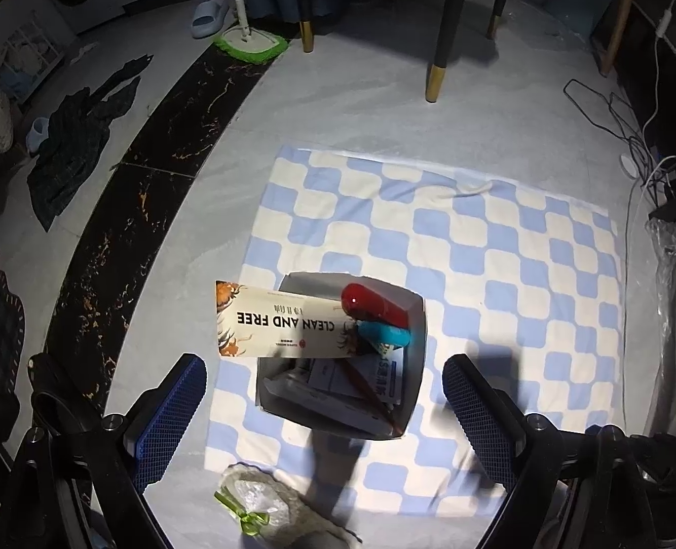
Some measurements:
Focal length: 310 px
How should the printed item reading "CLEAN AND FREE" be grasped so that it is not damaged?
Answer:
Gently, without bending or crushing it
What's the distance from my viewpoint to the point at (555, 313)? [centimeters]
Answer:
57.4 cm
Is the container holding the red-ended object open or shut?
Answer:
Open
So which is further, the point at (378, 251) or the point at (441, 419)?
Answer:
the point at (378, 251)
Estimate the depth separation of the point at (349, 174) relative to the point at (245, 428). [centimeters]
Answer:
13.1 cm
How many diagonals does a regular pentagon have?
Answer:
Five
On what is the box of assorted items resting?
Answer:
On a patterned cloth
